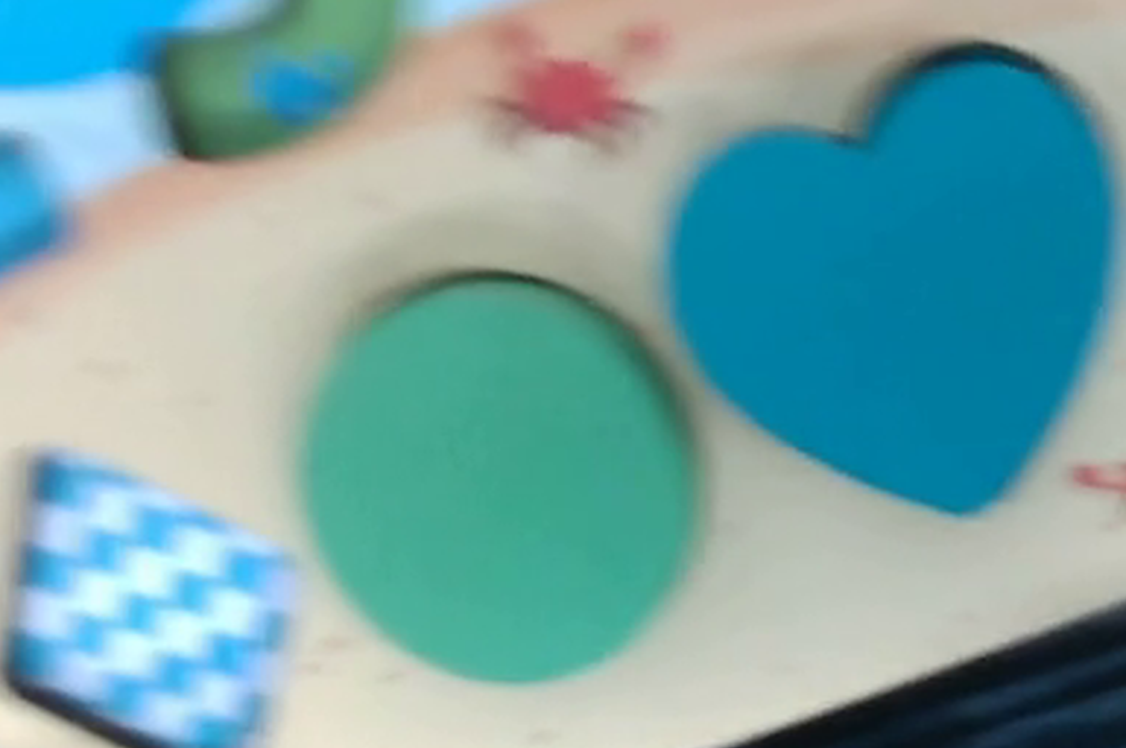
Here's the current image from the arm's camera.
1. In a mirror-image copy of the picture, is the blue heart farther left than the green circle?
Yes
2. Suppose the green circle is moved to where the blue heart now sits. Which way does it go in the image, left or right?
Right
